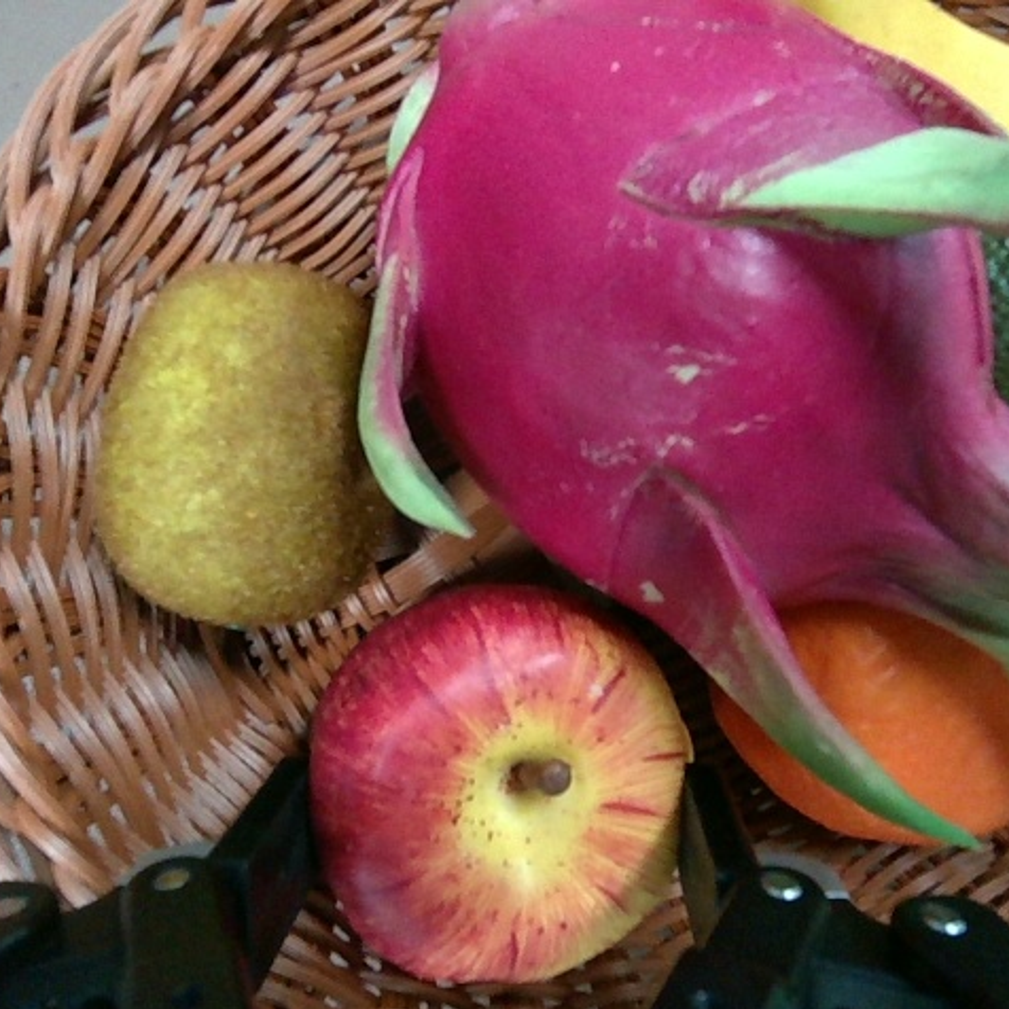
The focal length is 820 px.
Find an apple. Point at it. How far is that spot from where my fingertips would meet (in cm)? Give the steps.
Where the fingertips would meet: at (499, 828), depth ≈ 16.4 cm
Apple: at (499, 742), depth ≈ 13.4 cm
Forward = object depth - fingertip depth = 13.4 - 16.4 = -3.0 cm
Right of the fingertips ≈ 0.2 cm
Down from the fingertips ≈ -2.5 cm
Straight-line distance = sqrt(forward^2 + right^2 + down^2) = sqrt((-3.0)^2 + 0.2^2 + (-2.5)^2) = 3.9 cm
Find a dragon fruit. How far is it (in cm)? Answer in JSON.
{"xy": [683, 295], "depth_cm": 10.8}
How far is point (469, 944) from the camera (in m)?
0.133
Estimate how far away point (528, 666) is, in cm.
13.7
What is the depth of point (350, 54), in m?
0.160
